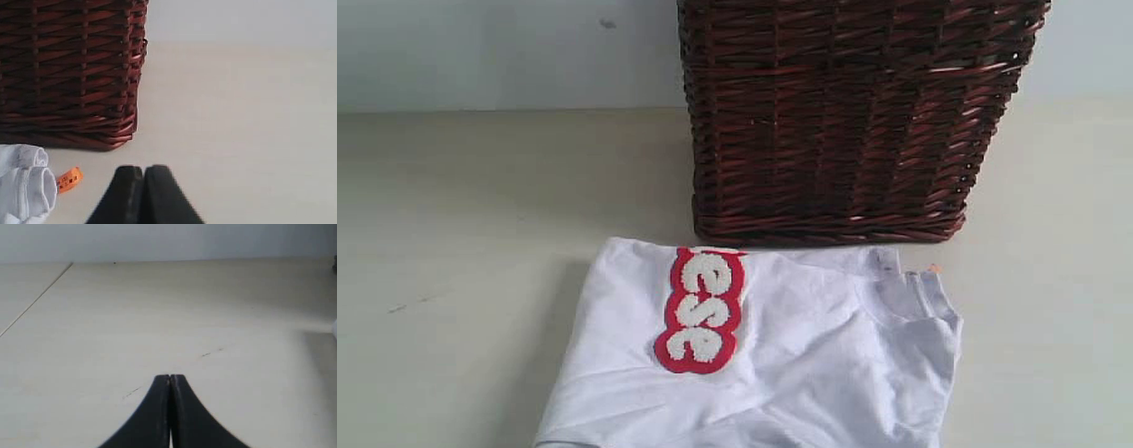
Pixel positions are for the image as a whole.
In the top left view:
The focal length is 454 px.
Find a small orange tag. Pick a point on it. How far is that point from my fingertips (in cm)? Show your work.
Where the fingertips would meet: at (138, 194), depth ≈ 12.0 cm
Small orange tag: at (69, 180), depth ≈ 40.3 cm
Forward = object depth − fingertip depth = 40.3 − 12.0 = 28.3 cm
Right of the fingertips ≈ -6.2 cm
Down from the fingertips ≈ 6.3 cm
Straight-line distance = √(forward² + right² + down²) = √(28.3² + (-6.2)² + 6.3²) = 29.6 cm
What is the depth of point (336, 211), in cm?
38.3
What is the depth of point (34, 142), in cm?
45.5
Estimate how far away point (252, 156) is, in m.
0.445
